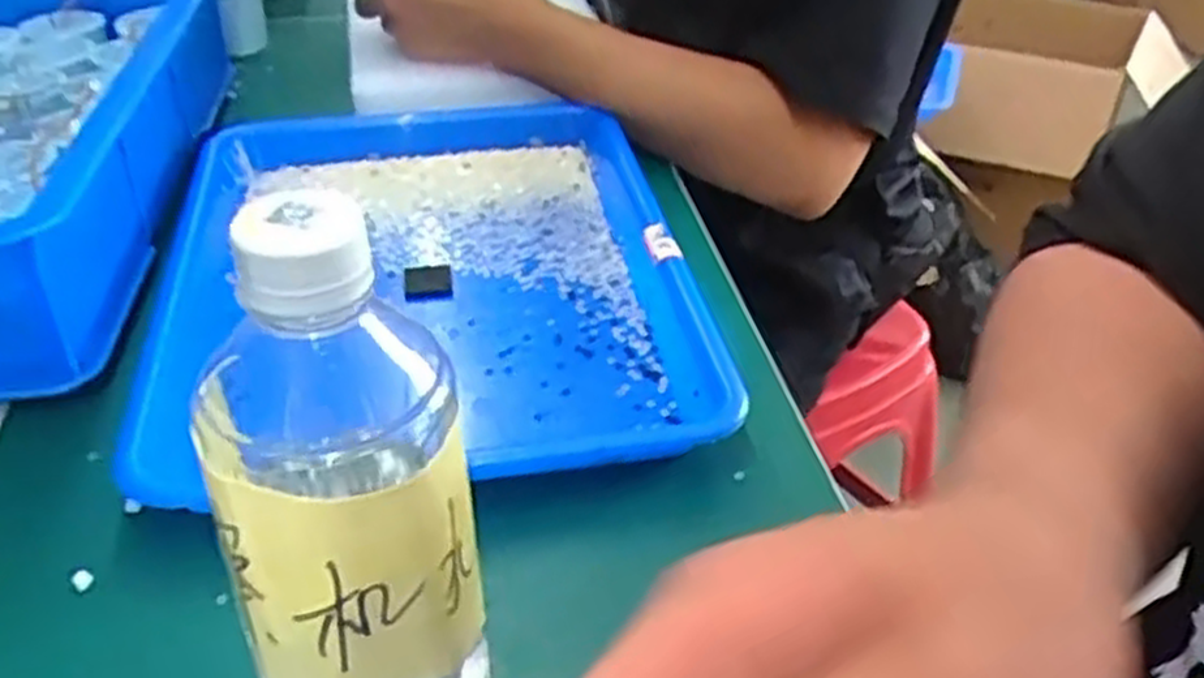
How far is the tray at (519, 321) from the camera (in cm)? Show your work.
Opposite edges: (115, 464), (746, 388)
Actual span ≈ 32.9 cm
Span in pixels = √((746 − 115)² + (464 − 388)²) = 636 px
Focal length ≈ 1030 px
Distance from the camera = focal length × actual span ÷ span in pixels = 1030 × 32.9 ÷ 636 = 53.3 cm
